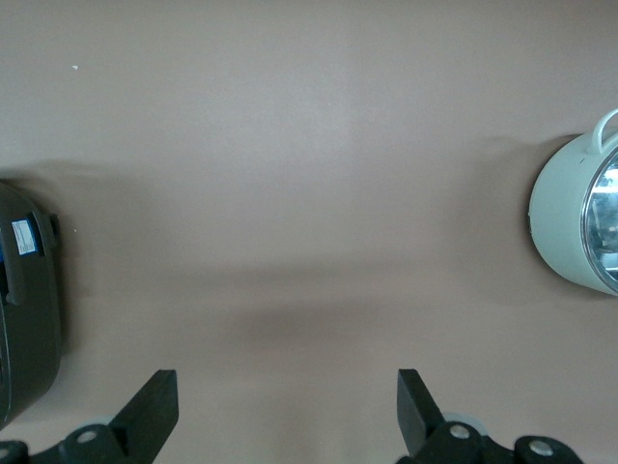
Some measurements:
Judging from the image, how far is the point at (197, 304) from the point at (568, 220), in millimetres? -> Around 556 millimetres.
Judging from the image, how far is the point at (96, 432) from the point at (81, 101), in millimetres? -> Around 594 millimetres.
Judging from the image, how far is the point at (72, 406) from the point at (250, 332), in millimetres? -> Around 329 millimetres.
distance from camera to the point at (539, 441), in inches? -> It's 3.8 inches away.
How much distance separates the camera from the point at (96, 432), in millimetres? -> Estimated at 107 millimetres.
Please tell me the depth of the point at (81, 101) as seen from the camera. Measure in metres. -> Maybe 0.559 metres.
